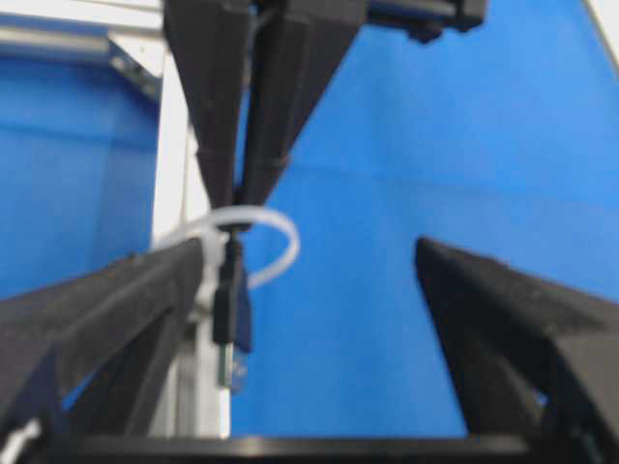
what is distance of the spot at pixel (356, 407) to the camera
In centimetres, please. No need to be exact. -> Its depth is about 25 centimetres.
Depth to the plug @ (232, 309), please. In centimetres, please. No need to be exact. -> That's 18 centimetres.
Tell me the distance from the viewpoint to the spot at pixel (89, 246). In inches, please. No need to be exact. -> The depth is 10 inches.
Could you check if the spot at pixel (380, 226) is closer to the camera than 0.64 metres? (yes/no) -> Yes
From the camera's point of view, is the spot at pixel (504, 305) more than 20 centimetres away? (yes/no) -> No
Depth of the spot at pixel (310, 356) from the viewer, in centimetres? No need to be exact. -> Its depth is about 26 centimetres.
